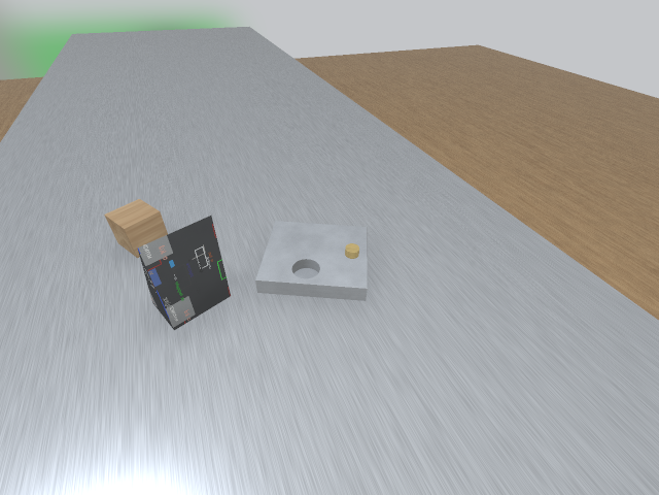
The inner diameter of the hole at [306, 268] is 2.8 centimetres.
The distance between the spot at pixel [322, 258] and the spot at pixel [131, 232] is 20.3 centimetres.
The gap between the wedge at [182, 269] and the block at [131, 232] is 7.3 centimetres.
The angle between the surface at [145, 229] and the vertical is 0 deg.
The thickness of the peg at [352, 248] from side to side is 1.5 centimetres.
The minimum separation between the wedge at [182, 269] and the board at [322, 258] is 2.6 centimetres.
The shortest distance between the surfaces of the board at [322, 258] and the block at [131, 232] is 12.1 centimetres.
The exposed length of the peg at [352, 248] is 0.8 centimetres.
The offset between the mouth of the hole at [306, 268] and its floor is 1.3 centimetres.
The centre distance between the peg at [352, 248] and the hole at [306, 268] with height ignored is 5.3 centimetres.
